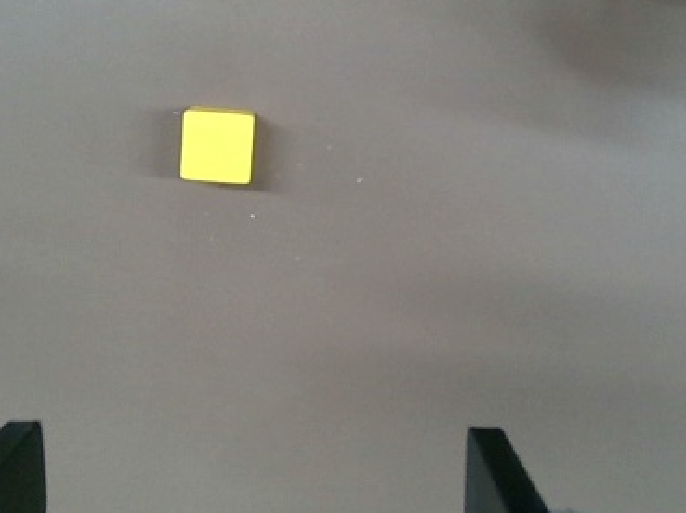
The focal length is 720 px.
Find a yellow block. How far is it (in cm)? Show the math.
Location: (216, 134)
Edges: (215, 181), (219, 110)
Size in pixels = sqrt((219 - 215)^2 + (181 - 110)^2) = 71 px
Real size: about 5.0 cm
Distance from the camera = focal length * real size / size in pixels = 720 * 5.0 / 71 = 50.7 cm
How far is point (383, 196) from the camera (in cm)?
57.2
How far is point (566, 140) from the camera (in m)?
0.57
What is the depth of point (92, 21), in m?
0.54
